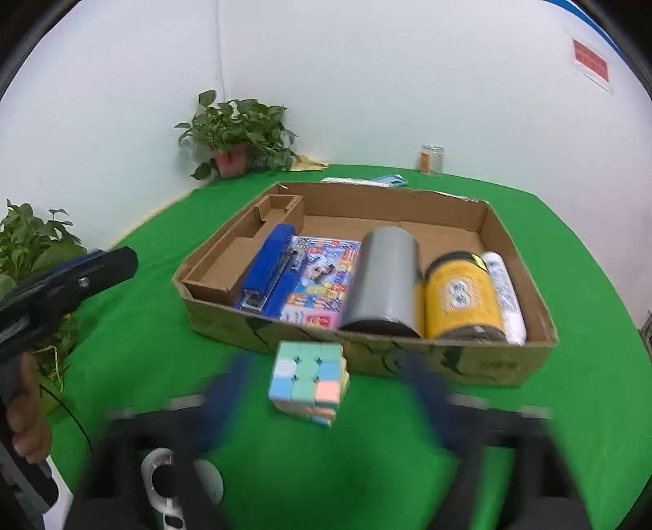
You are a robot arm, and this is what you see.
What depth would a depth sensor at the camera report for the grey can @ x=387, y=277? Reply in plain English.
Answer:
The image puts the grey can @ x=387, y=277 at a depth of 25.2 cm.
Work out whether the cardboard box @ x=375, y=354 or the blue stapler @ x=269, y=265 is the more distant one. Reply in plain English.
Answer:
Of the cardboard box @ x=375, y=354 and the blue stapler @ x=269, y=265, the one sitting further away is the blue stapler.
depth from camera for the yellow jar @ x=461, y=293
Reply in plain English.
Answer:
The depth of the yellow jar @ x=461, y=293 is 21.5 cm.
Guess how far the puzzle cube @ x=309, y=379 is from the lens. Reply in plain English.
Answer:
From where the picture was taken, the puzzle cube @ x=309, y=379 is about 19.7 cm away.
Using depth, how far is the yellow jar @ x=461, y=293 from the white tube @ x=505, y=293? Reply in plain English.
Answer:
As the crow flies, the yellow jar @ x=461, y=293 to the white tube @ x=505, y=293 is 10.2 cm.
What's the camera's distance to the white tube @ x=505, y=293? Reply in plain English.
Answer:
The white tube @ x=505, y=293 has a depth from the camera of 25.6 cm.
How far away does the spot at x=274, y=206 sit from the point where this was shot? Reply in plain English.
Answer:
The z-distance from the camera to the spot at x=274, y=206 is 48.6 cm.
